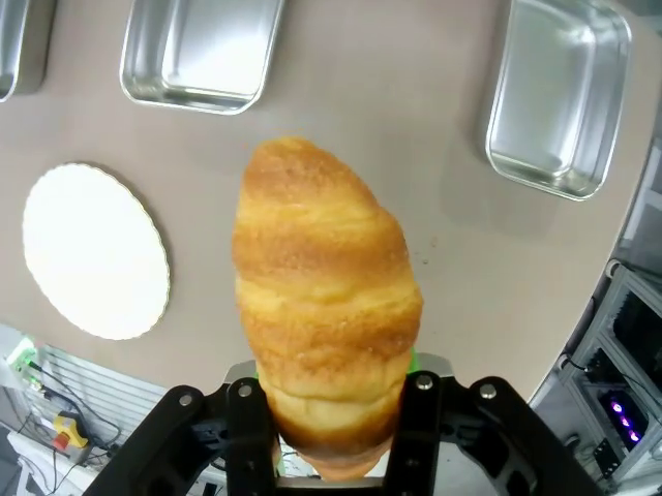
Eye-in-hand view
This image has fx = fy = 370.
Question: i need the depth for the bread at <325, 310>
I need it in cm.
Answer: It's 9.0 centimetres away.

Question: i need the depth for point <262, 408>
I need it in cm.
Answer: It's 9.3 centimetres away.

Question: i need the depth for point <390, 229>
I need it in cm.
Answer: It's 9.6 centimetres away.

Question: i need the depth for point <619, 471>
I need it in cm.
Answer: It's 84.6 centimetres away.

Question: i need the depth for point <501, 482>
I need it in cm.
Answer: It's 8.2 centimetres away.

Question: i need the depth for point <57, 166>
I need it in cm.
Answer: It's 33.7 centimetres away.

